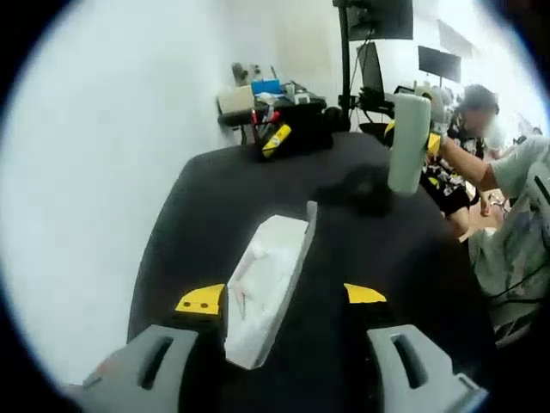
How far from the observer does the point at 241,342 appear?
0.142 m

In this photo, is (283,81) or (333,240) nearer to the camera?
(333,240)

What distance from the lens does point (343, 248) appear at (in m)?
0.279

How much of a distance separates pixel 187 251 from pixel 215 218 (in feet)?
0.301

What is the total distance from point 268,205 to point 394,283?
0.276 meters

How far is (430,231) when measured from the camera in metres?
0.265

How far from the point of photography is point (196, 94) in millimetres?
656

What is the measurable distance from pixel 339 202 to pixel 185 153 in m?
0.538

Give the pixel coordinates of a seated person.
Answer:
(468, 112)

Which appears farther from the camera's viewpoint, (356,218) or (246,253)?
(356,218)

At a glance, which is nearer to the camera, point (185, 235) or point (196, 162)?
point (185, 235)

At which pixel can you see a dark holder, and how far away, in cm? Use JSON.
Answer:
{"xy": [288, 133], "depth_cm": 48.4}

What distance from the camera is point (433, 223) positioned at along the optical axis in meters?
0.276

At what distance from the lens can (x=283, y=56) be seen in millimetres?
1518

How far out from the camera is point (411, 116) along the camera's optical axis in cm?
17.9

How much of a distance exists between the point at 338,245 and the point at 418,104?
25.6cm

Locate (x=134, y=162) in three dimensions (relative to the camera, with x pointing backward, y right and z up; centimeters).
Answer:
(-31.5, -33.2, 10.3)

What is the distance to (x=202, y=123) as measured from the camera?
2.414 feet

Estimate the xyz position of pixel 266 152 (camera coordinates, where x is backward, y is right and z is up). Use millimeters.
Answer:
(-478, -29, 146)
